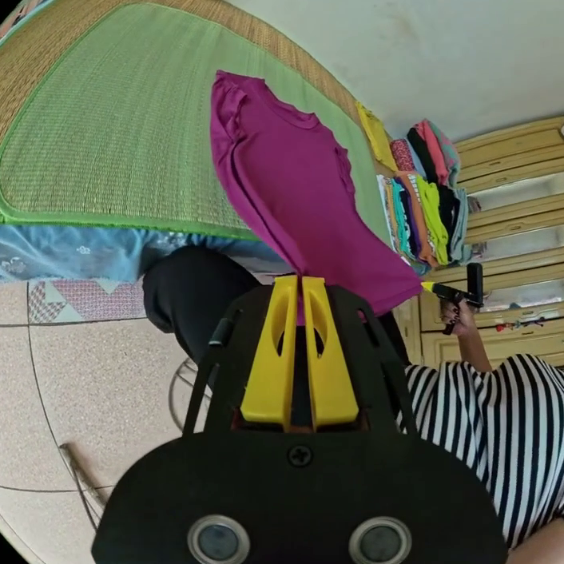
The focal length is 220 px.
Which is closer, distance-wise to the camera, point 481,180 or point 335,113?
point 335,113

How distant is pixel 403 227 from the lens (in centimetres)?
91.9

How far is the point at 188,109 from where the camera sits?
36.8 centimetres

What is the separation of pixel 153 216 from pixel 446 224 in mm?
1372

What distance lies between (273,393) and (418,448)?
4.6cm

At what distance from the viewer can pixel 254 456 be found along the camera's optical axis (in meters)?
0.05

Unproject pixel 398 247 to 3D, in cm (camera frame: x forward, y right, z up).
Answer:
(92.9, 52.7, 16.2)

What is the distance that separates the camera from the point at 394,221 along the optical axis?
947 mm

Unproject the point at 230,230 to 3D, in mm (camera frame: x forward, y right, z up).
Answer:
(390, -92, 92)

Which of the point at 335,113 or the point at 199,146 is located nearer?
the point at 199,146

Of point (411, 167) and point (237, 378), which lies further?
point (411, 167)

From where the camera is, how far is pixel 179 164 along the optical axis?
34.5cm

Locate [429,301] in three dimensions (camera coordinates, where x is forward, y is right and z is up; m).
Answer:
(1.569, 1.191, -0.153)

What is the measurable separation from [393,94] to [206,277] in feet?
5.10

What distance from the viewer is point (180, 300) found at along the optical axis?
319 mm

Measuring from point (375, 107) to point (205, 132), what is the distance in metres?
1.34

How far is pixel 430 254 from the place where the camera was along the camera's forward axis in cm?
86.4

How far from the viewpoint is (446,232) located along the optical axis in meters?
0.82

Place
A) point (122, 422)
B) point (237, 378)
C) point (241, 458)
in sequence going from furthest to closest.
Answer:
point (122, 422)
point (237, 378)
point (241, 458)

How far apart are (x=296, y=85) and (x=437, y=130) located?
1113 mm

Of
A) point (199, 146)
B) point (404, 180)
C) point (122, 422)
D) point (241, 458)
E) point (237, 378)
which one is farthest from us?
point (404, 180)

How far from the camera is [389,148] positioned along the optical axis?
1.27 meters

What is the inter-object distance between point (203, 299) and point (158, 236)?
13.1cm
